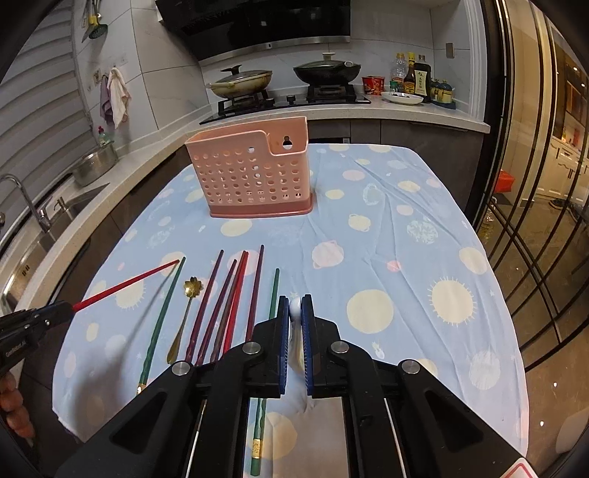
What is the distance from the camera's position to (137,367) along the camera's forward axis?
0.643ft

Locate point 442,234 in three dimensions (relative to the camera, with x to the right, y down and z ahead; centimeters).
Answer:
(22.1, -2.0, 29.4)

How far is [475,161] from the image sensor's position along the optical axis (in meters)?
0.741

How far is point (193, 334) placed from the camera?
228mm

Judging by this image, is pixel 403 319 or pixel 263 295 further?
pixel 263 295

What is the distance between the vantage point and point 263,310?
0.806ft

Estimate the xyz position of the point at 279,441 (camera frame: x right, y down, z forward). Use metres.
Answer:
(-0.014, 0.167, 0.144)

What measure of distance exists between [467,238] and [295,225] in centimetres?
27.5

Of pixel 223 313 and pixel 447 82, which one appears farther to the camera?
pixel 447 82

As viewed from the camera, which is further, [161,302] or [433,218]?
[433,218]

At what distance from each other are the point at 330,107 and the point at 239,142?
60.4 cm

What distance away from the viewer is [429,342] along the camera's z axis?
0.191m

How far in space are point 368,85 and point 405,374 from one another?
51.27 inches

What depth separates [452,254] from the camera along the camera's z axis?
265 mm

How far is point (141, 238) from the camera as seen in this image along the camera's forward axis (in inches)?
14.91

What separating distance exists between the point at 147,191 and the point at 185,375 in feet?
2.529

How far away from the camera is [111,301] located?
272 mm

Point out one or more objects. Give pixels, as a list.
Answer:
- white ceramic spoon [295, 331]
